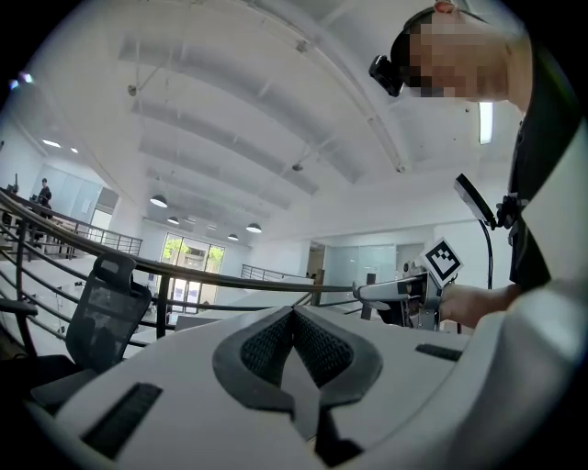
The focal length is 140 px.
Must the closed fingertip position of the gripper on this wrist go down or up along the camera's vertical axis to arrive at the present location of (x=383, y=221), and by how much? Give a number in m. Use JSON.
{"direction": "up", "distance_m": 0.396}

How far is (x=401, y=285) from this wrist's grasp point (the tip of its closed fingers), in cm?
16.1

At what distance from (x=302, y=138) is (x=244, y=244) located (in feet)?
20.758

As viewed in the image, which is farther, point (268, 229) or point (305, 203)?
point (268, 229)

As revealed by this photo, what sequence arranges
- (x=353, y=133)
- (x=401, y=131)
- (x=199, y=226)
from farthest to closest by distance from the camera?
(x=199, y=226), (x=353, y=133), (x=401, y=131)

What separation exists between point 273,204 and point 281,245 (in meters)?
1.740

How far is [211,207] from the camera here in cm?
606.3

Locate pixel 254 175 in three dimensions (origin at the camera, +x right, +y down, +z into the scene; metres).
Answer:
(-1.262, -2.014, 4.229)

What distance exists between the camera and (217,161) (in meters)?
3.641

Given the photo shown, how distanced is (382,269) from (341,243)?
5.921ft

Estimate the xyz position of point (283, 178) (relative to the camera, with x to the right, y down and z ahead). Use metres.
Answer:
(-0.300, -1.724, 3.872)

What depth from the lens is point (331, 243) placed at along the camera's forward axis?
5.553 metres

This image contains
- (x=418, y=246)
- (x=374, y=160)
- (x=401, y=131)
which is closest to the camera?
(x=401, y=131)

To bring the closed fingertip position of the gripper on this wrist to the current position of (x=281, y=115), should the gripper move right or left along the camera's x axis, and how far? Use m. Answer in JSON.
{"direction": "left", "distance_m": 0.229}

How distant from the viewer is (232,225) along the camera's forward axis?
720.5 cm

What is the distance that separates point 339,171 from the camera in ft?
10.059

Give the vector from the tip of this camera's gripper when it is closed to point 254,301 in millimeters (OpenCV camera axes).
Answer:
(-799, 1259, 2532)

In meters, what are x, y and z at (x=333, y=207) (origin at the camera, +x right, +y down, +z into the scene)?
(1.137, -0.856, 3.895)

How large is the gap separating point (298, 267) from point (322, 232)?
1.609 meters

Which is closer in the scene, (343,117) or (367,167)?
(343,117)

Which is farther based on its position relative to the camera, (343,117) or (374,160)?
(374,160)

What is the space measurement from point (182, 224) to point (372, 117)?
26.939 feet

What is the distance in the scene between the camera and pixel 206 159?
3563mm

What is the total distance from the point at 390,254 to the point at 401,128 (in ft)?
12.317

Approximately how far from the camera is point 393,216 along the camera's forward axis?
2.563m

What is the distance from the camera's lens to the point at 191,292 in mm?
6940

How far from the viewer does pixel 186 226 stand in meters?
6.068
